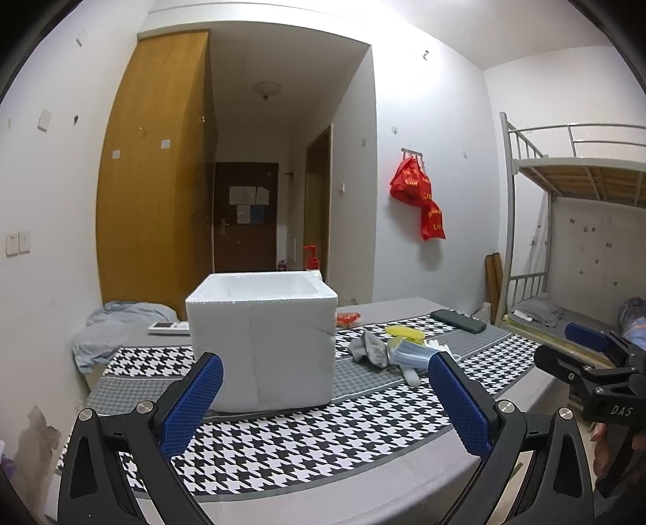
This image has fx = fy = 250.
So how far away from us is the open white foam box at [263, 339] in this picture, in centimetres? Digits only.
27.4
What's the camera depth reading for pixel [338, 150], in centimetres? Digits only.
204.2
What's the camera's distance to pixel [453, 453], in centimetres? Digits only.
21.1
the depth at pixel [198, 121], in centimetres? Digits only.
155.1
